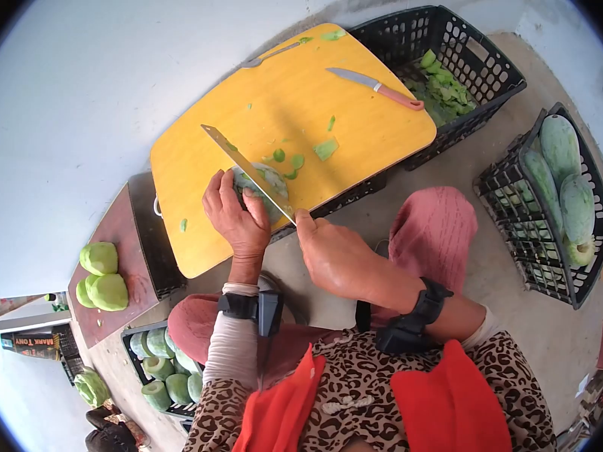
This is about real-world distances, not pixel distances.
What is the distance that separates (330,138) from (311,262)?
235 mm

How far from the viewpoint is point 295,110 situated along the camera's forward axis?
41.0cm

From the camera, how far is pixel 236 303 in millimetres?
311

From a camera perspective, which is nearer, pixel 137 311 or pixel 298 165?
pixel 298 165

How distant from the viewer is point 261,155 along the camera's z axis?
1.404 ft

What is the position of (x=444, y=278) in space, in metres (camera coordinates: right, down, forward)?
(0.209, 0.075, 0.286)

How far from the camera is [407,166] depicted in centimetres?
62.0

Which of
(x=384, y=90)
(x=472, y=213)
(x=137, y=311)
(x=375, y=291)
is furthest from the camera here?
(x=137, y=311)

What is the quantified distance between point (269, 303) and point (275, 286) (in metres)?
0.407

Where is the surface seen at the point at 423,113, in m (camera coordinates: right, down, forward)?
(0.217, -0.203, 0.339)

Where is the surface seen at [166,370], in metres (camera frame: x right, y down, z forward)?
(-0.546, 0.578, 0.678)

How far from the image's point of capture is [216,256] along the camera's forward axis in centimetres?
44.0

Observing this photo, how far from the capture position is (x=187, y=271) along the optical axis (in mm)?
468

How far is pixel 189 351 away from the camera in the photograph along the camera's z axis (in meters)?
0.315

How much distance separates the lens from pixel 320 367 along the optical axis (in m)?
0.242

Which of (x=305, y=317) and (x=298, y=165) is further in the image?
(x=305, y=317)

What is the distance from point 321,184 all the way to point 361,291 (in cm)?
21.3

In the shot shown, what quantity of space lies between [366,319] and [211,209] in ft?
1.151

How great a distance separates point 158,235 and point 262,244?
0.731m

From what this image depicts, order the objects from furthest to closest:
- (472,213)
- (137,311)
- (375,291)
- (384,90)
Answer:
(137,311) → (384,90) → (472,213) → (375,291)

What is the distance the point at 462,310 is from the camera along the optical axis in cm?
21.3

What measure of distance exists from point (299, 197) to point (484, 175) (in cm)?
60.7
